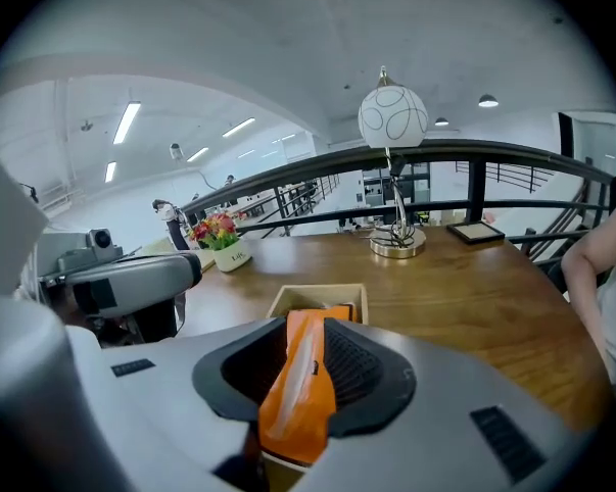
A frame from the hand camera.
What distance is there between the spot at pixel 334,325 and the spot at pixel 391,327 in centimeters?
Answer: 15.9
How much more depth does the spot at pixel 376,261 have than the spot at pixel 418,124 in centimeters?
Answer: 16.5
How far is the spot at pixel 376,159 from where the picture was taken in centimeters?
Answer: 43.7
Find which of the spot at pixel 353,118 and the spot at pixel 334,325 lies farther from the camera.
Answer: spot at pixel 353,118
